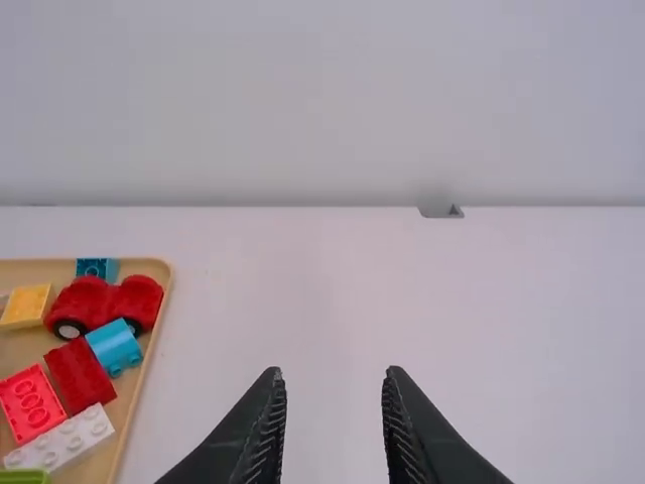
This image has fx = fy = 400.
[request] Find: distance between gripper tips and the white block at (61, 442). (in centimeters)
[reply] 29.1 cm
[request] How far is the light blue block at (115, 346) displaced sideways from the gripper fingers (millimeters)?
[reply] left: 183 mm
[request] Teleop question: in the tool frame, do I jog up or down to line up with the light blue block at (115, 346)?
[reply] down
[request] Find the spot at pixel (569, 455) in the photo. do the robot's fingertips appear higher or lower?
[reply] higher
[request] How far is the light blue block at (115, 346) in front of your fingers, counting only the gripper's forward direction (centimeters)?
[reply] 18.9 cm
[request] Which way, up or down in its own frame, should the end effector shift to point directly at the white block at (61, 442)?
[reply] down
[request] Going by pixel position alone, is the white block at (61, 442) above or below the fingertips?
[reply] below
